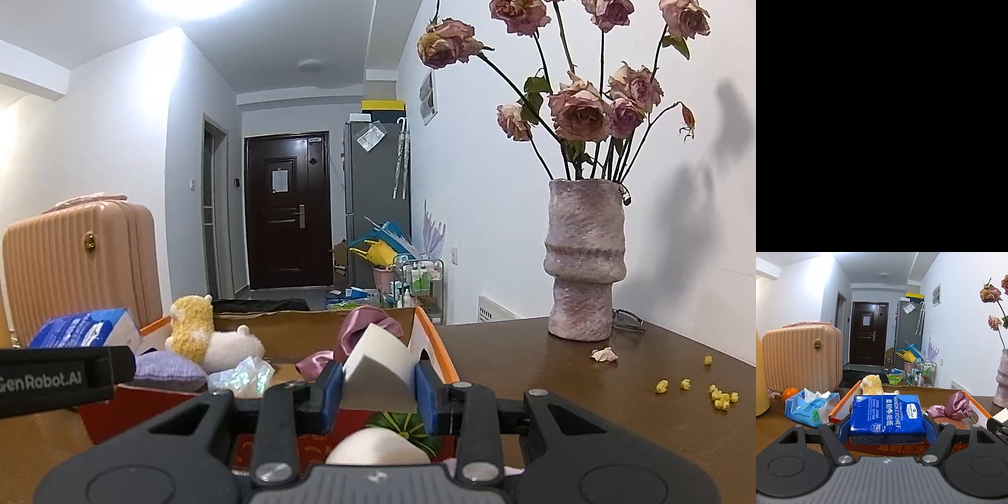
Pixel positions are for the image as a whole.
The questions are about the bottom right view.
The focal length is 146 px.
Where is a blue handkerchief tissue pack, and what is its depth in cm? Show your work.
Location: (887, 417)
Edge pixels: (849, 419), (922, 418)
Span in the image = √((922 − 849)² + (419 − 418)²) = 73 px
Actual span ≈ 6.8 cm
Depth = focal length × actual span / span in the image = 146 × 6.8 / 73 = 13.6 cm
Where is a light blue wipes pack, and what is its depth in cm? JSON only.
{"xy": [811, 407], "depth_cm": 29.6}
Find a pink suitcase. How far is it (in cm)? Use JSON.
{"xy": [801, 356], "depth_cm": 37.9}
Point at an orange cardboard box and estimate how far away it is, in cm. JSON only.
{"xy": [842, 405], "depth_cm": 27.7}
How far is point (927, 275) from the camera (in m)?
2.32
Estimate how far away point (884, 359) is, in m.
4.64
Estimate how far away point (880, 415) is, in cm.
13.3
